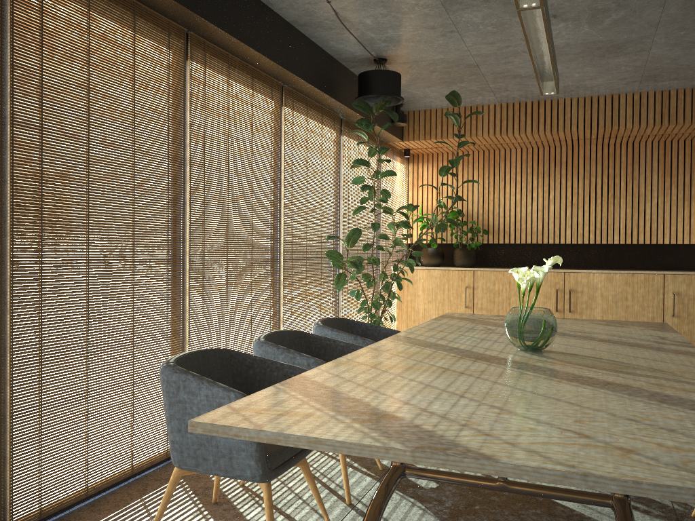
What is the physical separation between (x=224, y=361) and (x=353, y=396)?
130 centimetres

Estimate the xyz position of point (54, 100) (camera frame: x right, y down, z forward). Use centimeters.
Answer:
(-159, -87, 327)

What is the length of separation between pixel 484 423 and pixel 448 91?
20.2ft

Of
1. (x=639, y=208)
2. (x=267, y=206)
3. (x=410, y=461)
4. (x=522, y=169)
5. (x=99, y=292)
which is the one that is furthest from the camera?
(x=522, y=169)

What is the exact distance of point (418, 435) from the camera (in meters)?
1.82

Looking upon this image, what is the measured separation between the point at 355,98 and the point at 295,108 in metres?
0.69

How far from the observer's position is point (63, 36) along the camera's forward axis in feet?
10.9

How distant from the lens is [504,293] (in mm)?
8568

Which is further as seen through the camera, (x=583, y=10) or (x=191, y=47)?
(x=583, y=10)

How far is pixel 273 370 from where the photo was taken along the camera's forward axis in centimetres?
336

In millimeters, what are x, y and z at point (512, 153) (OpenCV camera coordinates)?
(2498, -1615, 9096)

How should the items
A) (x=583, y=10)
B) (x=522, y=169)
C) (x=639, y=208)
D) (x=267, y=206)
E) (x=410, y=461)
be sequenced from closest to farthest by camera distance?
1. (x=410, y=461)
2. (x=583, y=10)
3. (x=267, y=206)
4. (x=639, y=208)
5. (x=522, y=169)

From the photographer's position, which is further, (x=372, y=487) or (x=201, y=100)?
(x=201, y=100)

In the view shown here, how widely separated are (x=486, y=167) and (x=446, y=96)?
9.23 feet

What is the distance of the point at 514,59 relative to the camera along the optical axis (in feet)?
20.4

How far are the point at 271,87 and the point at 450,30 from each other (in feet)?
5.59

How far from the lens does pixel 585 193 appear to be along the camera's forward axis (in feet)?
28.6

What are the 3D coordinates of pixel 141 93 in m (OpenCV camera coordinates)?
(-1.34, -1.08, 3.90)

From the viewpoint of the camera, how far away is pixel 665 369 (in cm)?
291

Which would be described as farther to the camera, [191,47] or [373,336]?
[373,336]

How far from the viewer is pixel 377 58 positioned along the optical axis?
6160mm

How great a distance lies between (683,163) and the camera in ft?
27.7

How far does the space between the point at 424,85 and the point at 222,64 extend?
3151mm
